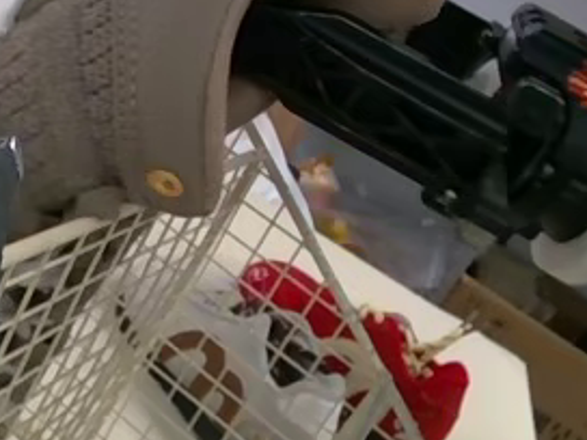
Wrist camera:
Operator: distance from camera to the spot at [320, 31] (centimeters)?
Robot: About 19.2 cm from the camera.
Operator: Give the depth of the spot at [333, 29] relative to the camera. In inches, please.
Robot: The depth is 7.6 in.
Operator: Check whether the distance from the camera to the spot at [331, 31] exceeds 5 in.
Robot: yes
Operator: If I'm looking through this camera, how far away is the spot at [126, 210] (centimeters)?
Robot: 18.9 cm, roughly.
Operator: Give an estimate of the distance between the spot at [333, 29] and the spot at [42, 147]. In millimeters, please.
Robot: Approximately 70 mm.
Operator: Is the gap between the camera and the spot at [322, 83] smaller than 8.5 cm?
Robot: no
